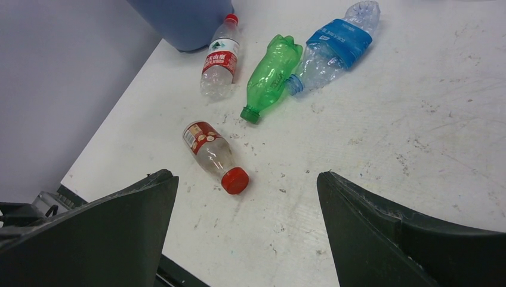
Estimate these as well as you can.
> What forward advance puts the fingertips level with the red cap at column 234, row 179?
12 cm
> Robot self-check: advance 40 cm in gripper direction; still short of the green bottle at column 278, row 63? (Y/N)
N
> Tell me how far the end effector's fingertips are from the red-labelled bottle at column 207, row 144.
27 cm
> What lateral correction lines the TCP up with the red cap at column 234, row 179?
2 cm to the left
> The green bottle at column 278, row 63 - right of the hand or not? (Y/N)
Y
